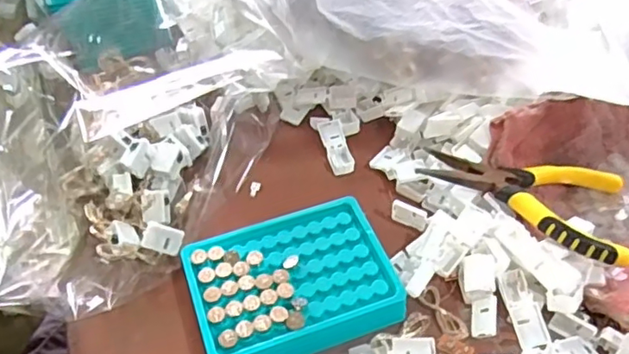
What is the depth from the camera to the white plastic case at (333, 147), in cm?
50.0
